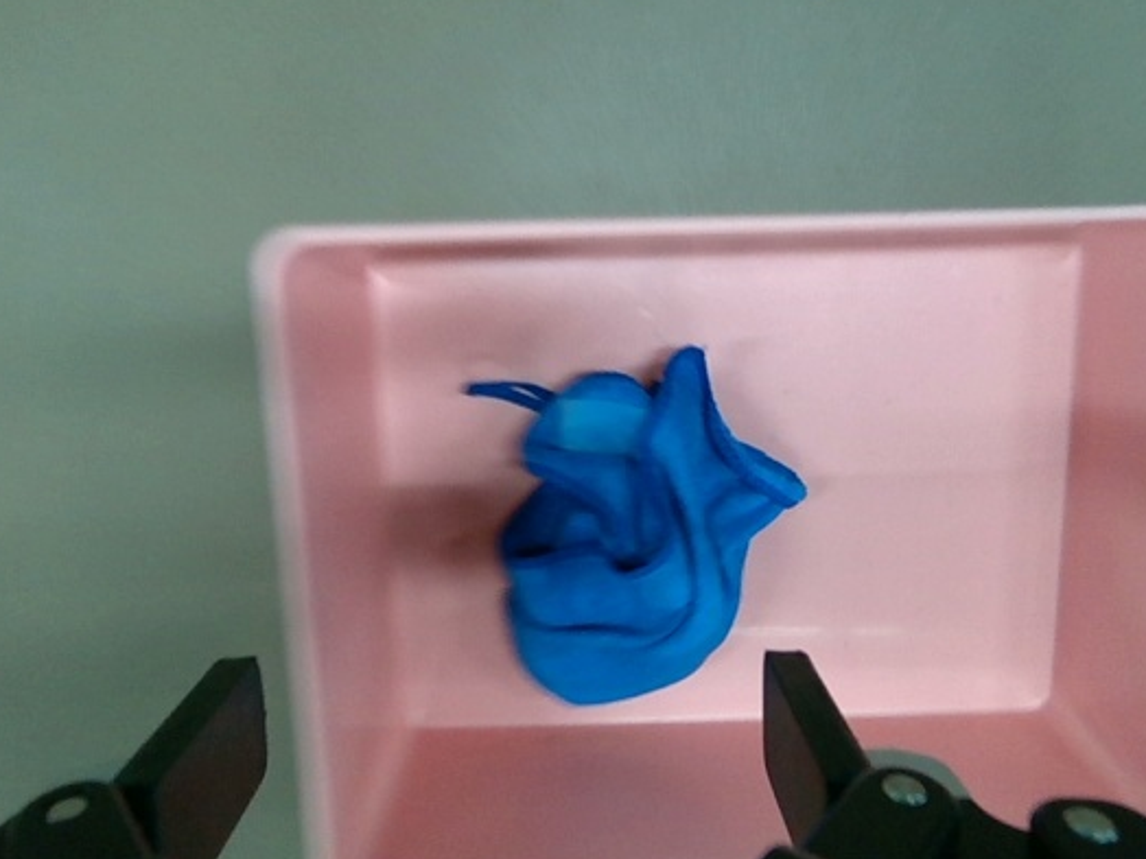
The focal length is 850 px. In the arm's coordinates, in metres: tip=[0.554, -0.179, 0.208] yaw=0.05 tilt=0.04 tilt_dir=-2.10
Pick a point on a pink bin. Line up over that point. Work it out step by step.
Pink bin: at (1013, 401)
Going straight down, the gripper lands at: (546, 446)
Offset right in the image ≈ 0.200 m
Offset up in the image ≈ 0.009 m
Image right, in the arm's axes = (cos(yaw), sin(yaw)) = (cos(0.05), sin(0.05)) = (0.999, 0.050)
Image up, in the arm's axes = (-sin(yaw), cos(yaw)) = (-0.050, 0.999)
Move = offset right × image right + offset up × image up = 0.200 × (0.999, 0.050) + 0.009 × (-0.050, 0.999) = (0.199, 0.019) m
Goal = tip + move = (0.554, -0.179) + (0.199, 0.019) = (0.753, -0.160) m
Length of the move = √(0.199² + 0.019²) = 0.200 m
Lined up before the move (within 0.02 m)? 0.200 ≥ 0.02, so no
